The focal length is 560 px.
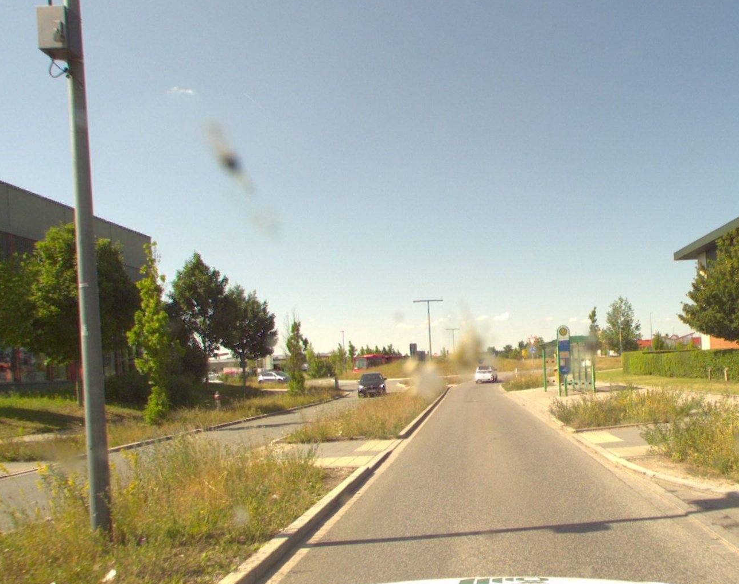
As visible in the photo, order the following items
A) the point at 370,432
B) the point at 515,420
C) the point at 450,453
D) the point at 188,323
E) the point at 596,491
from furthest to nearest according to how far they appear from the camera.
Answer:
the point at 188,323, the point at 515,420, the point at 370,432, the point at 450,453, the point at 596,491

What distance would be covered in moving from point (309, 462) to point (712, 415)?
19.8ft

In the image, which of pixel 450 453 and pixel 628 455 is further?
pixel 450 453

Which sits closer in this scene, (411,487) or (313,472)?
(411,487)

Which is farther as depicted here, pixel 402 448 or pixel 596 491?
pixel 402 448

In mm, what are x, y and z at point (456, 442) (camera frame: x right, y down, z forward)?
(1844, 3084, 11300)

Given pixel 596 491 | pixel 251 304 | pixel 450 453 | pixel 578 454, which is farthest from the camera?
pixel 251 304

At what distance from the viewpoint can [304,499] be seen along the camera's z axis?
20.7ft

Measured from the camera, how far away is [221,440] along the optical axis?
7.48 metres

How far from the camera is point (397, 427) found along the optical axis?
12.6 metres

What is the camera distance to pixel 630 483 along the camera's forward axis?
6291mm

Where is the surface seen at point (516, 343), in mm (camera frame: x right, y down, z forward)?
(12865, 4304, 46900)

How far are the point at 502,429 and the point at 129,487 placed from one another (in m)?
9.31

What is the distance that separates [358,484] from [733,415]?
5.39 m

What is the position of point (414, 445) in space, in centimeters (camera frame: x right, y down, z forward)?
(94, 306, 1111)

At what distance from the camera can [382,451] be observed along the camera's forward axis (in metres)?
10.4

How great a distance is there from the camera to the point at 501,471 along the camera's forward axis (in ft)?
25.7

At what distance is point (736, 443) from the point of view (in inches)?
257

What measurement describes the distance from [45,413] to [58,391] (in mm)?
7855

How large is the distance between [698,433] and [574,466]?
189cm

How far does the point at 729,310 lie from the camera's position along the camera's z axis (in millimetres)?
20689

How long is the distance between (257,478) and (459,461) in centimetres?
336

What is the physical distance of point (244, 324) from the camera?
150 feet
